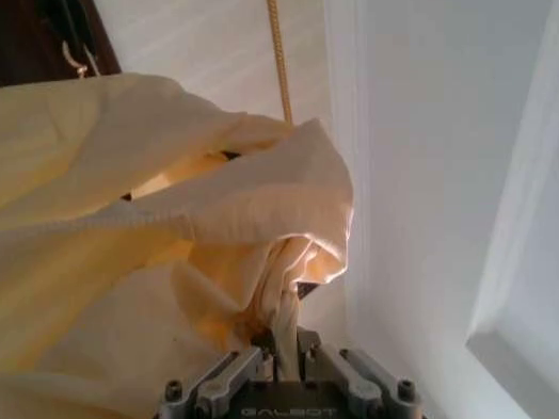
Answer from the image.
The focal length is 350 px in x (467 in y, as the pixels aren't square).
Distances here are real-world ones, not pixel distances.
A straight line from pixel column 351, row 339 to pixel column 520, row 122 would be 2.39 m long.
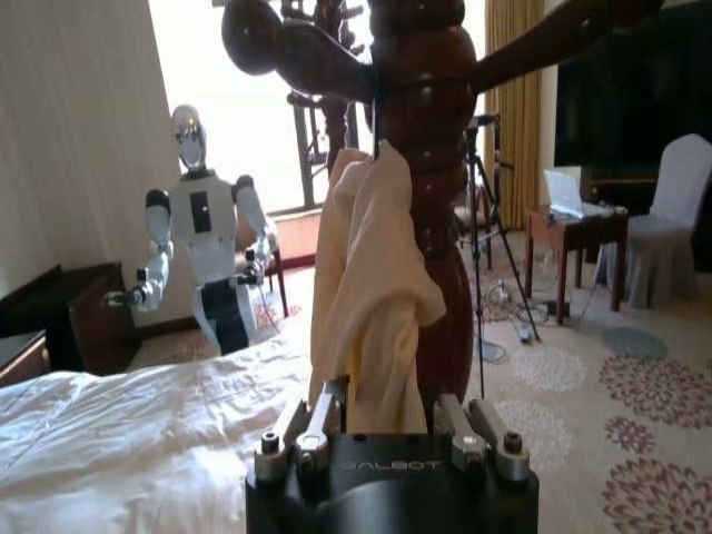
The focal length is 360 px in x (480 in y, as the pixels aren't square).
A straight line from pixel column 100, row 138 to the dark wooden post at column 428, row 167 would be 3.62 m long.
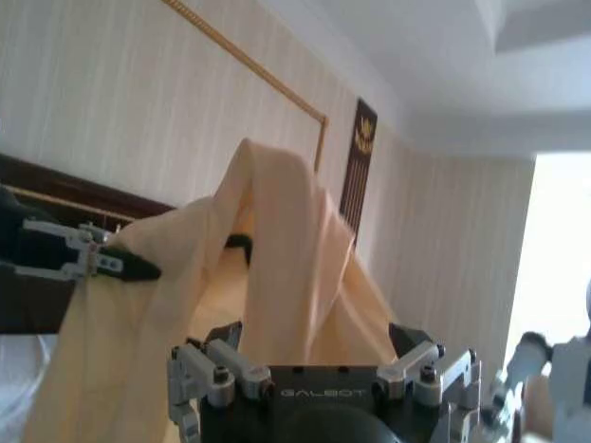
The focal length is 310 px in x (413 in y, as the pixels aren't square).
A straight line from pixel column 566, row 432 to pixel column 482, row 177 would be 2.25 m long.
